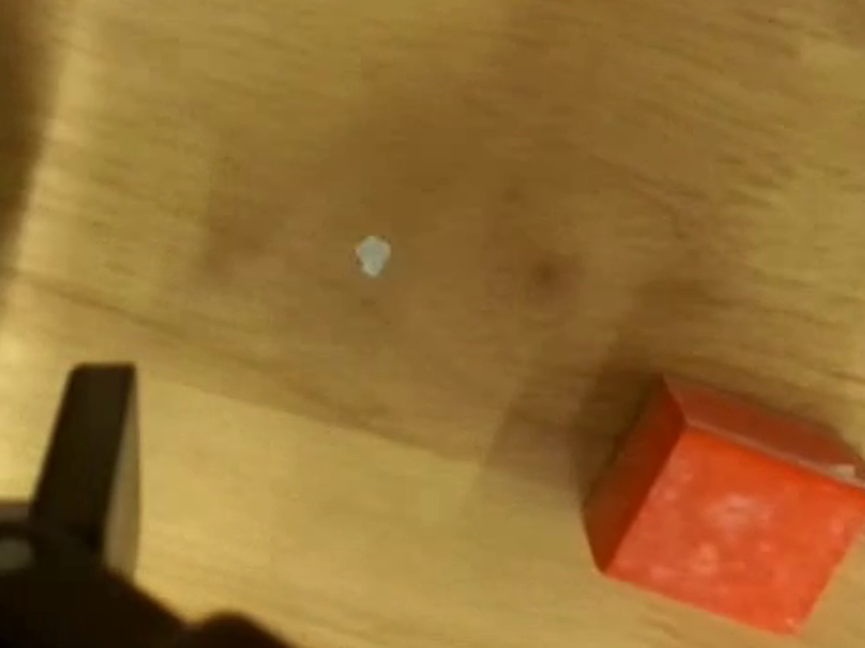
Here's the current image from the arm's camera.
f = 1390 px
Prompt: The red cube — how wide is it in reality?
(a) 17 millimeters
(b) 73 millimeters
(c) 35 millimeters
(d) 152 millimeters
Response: c

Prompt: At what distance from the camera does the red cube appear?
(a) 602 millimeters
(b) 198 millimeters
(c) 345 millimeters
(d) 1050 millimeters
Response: b

